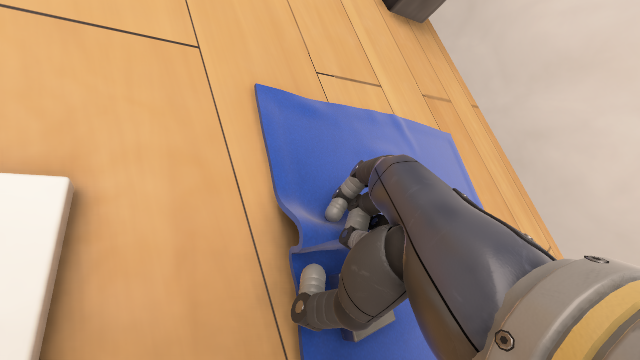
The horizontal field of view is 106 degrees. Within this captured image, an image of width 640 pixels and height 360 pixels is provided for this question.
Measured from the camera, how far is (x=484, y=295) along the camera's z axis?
62mm

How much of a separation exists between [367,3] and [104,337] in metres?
0.593

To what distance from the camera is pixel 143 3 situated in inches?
7.57

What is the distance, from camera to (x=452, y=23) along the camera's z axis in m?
1.327

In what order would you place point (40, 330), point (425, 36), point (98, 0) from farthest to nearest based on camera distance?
point (425, 36) > point (98, 0) > point (40, 330)

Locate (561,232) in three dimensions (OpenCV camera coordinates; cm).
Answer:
(109.2, 23.7, 109.8)

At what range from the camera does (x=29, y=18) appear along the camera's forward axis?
0.473 feet

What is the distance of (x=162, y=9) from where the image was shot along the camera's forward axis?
0.200 meters

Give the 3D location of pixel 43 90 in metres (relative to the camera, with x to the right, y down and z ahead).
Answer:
(-0.154, -0.050, 0.135)

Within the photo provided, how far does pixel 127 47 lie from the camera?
17.1 centimetres

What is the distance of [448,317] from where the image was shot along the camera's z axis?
0.065m

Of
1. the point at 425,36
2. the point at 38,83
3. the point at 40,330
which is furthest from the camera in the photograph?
the point at 425,36

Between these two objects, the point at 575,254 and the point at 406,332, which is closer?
the point at 406,332

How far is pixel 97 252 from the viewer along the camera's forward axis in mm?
122

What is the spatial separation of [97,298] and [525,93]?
1.544 metres

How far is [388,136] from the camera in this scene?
1.049ft

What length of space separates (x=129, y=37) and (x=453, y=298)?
245 mm

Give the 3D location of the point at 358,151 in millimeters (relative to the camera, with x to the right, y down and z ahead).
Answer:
(43, -32, 270)

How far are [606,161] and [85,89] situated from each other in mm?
1532

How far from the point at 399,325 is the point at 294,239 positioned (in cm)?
11.9

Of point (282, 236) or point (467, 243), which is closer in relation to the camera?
point (467, 243)

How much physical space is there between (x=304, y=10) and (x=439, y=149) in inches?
11.40

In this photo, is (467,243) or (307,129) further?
(307,129)
